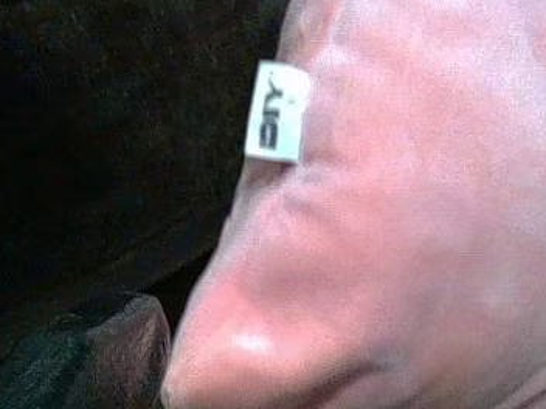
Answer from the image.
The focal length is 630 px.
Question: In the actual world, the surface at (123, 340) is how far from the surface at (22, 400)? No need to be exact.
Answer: My estimate is 2 centimetres.

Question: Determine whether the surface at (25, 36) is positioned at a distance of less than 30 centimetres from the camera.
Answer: yes

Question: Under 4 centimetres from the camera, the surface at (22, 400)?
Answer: no

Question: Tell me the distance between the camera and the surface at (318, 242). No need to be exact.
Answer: I'd estimate 16 centimetres.

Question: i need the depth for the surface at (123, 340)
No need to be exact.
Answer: The surface at (123, 340) sits about 9 centimetres away.

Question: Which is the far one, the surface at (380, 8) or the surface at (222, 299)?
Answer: The farther one is the surface at (380, 8).

